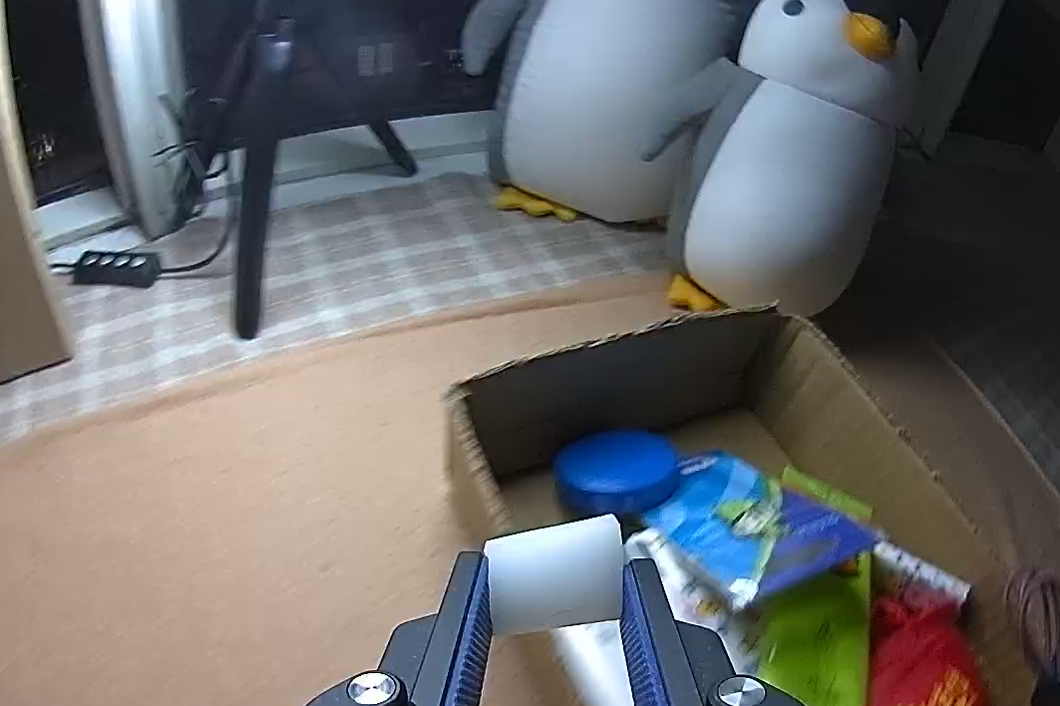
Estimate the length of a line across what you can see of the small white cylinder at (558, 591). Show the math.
Physical span ≈ 1.9 cm
Edges: (549, 527), (564, 626)
Apparent span = √((564 − 549)² + (626 − 527)²) = 100 px
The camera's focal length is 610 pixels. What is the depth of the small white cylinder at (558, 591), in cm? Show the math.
Depth = focal length × physical span / apparent span = 610 × 1.9 / 100 = 11.6 cm
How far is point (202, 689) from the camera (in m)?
0.182
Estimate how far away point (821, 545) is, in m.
0.176
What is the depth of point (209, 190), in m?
0.359
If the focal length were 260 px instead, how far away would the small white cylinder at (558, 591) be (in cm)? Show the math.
Depth = focal length × physical span / apparent span = 260 × 1.9 / 100 = 4.9 cm
